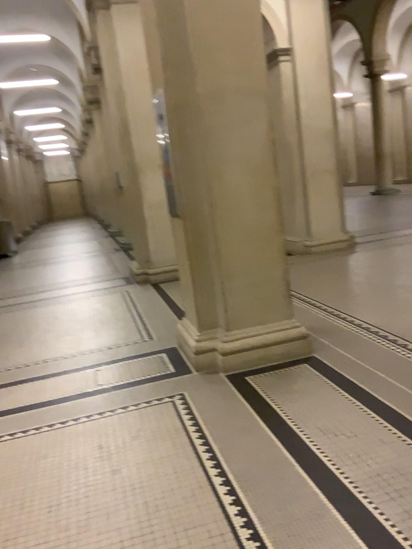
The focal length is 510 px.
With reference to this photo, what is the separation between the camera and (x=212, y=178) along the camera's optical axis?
367 centimetres

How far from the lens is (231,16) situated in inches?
137

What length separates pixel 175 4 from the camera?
3.53 m

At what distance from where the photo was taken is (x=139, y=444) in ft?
9.48

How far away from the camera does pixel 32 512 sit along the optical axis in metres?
2.41

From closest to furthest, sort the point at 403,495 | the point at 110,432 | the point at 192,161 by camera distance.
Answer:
the point at 403,495, the point at 110,432, the point at 192,161

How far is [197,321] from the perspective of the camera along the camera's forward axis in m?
4.04

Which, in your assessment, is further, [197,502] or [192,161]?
[192,161]

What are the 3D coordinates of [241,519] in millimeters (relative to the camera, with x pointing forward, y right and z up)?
(2150, 147, -1022)

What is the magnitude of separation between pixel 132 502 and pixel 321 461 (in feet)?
2.98

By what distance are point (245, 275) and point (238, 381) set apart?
78 centimetres

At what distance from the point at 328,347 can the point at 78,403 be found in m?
1.90

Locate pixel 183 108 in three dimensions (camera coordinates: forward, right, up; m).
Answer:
(3.63, -0.16, 1.18)

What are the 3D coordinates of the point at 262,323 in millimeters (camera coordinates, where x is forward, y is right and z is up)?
(3889, 432, -373)

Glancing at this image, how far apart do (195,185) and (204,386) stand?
1.44 meters

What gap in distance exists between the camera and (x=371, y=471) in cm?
234

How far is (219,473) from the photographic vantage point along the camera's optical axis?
8.22 ft

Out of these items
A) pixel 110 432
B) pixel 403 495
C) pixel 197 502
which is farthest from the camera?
pixel 110 432

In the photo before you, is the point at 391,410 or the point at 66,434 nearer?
the point at 391,410

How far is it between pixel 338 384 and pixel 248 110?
6.49 ft

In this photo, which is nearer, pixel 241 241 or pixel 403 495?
pixel 403 495

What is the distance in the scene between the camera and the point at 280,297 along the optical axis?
3.90 m

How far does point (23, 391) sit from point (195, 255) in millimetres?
1672
